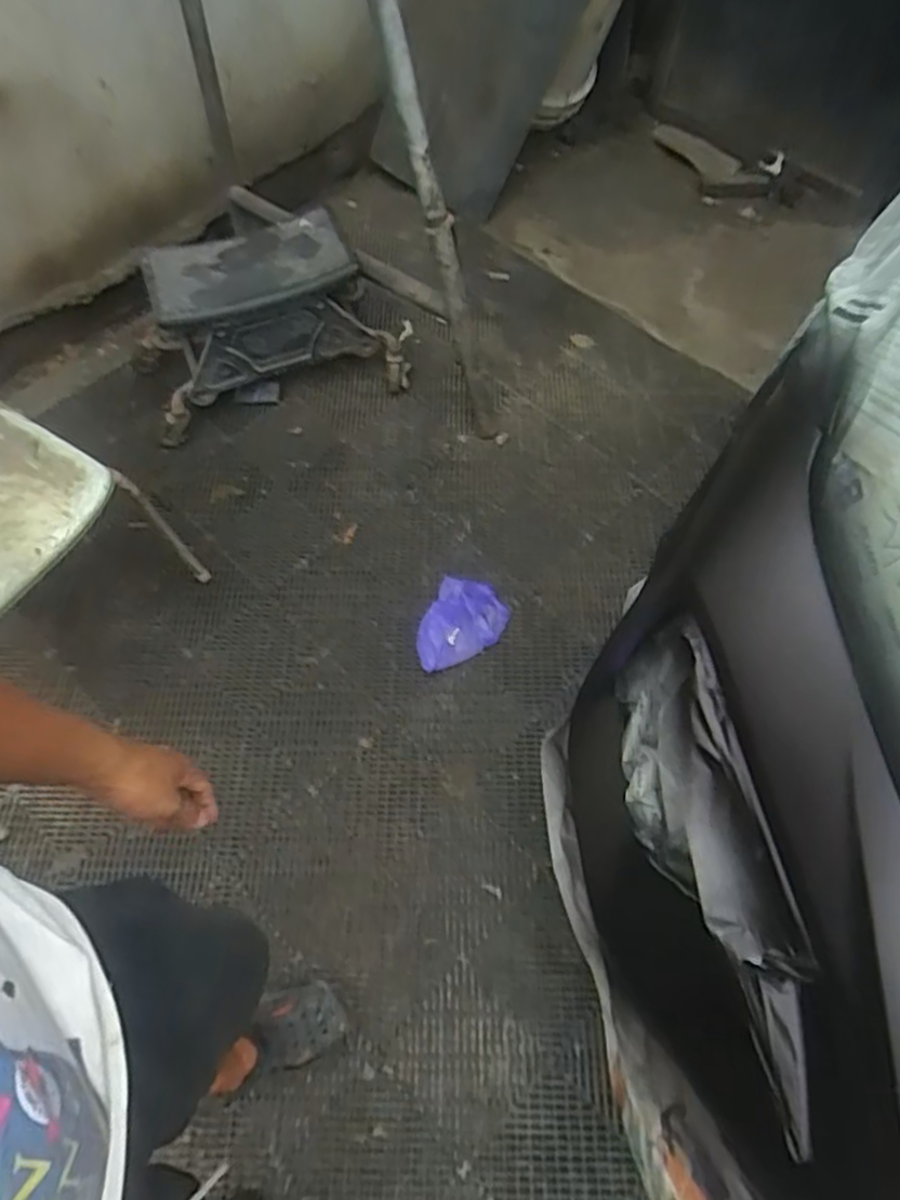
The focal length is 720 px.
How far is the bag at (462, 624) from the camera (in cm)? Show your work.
Edges: (447, 575), (447, 669)
True size ≈ 19.5 cm
Size in the image = 669 - 575 = 94 px
Distance = focal length × true size / size in the image = 720 × 19.5 / 94 = 149.4 cm
